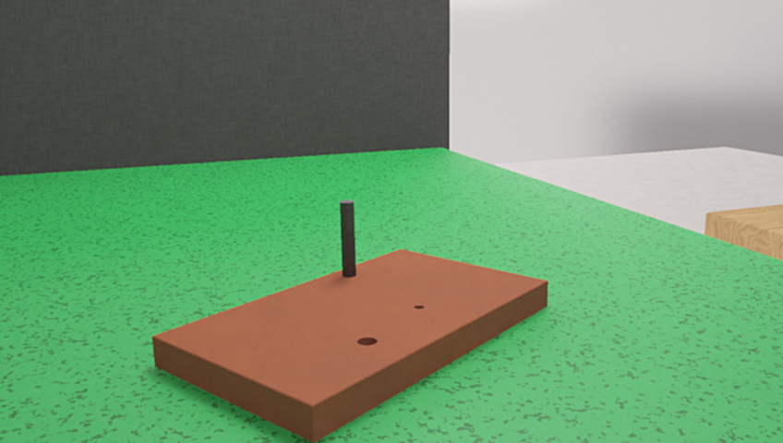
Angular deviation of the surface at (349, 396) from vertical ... 0°
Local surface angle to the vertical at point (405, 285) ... 90°
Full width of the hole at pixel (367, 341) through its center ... 9 millimeters
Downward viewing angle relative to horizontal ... 14°
